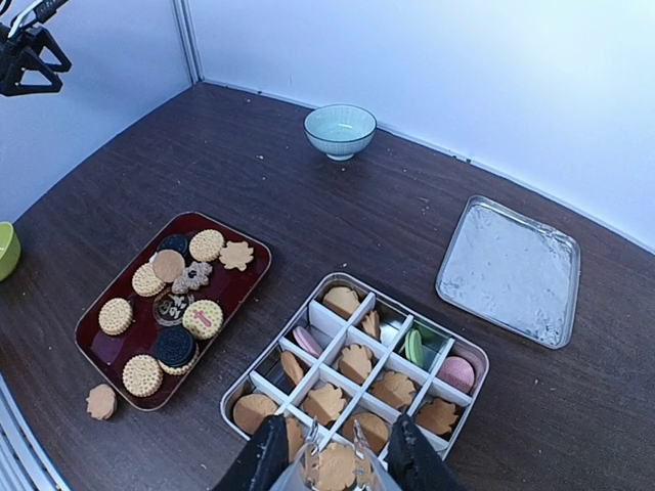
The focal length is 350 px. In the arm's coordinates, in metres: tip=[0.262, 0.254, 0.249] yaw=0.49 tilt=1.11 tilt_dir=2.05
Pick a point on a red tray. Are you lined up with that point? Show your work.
Red tray: at (230, 286)
Going straight down, the gripper lands at: (338, 466)
Error right in the picture ≈ -0.123 m
Error up in the picture ≈ 0.201 m
Picture right, in the arm's axes = (cos(yaw), sin(yaw)) = (cos(0.49), sin(0.49)) = (0.882, 0.471)
Picture up, in the arm's axes = (-sin(yaw), cos(yaw)) = (-0.471, 0.882)
Move = error right * picture right + error up * picture up = -0.123 * (0.882, 0.471) + 0.201 * (-0.471, 0.882) = (-0.203, 0.119) m
New position = tip + move = (0.262, 0.254) + (-0.203, 0.119) = (0.059, 0.373) m
Distance to move = sqrt((-0.203)^2 + 0.119^2) = 0.235 m
Lined up (within 0.02 m)? 0.235 >= 0.02, so no
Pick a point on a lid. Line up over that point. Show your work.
Lid: at (510, 268)
Going straight down, the gripper lands at: (338, 466)
Error right in the picture ≈ 0.227 m
Error up in the picture ≈ 0.220 m
Picture right, in the arm's axes = (cos(yaw), sin(yaw)) = (cos(0.49), sin(0.49)) = (0.882, 0.471)
Picture up, in the arm's axes = (-sin(yaw), cos(yaw)) = (-0.471, 0.882)
Move = error right * picture right + error up * picture up = 0.227 * (0.882, 0.471) + 0.220 * (-0.471, 0.882) = (0.097, 0.301) m
New position = tip + move = (0.262, 0.254) + (0.097, 0.301) = (0.359, 0.555) m
Distance to move = sqrt(0.097^2 + 0.301^2) = 0.316 m
Lined up already (within 0.02 m)? 0.316 >= 0.02, so no
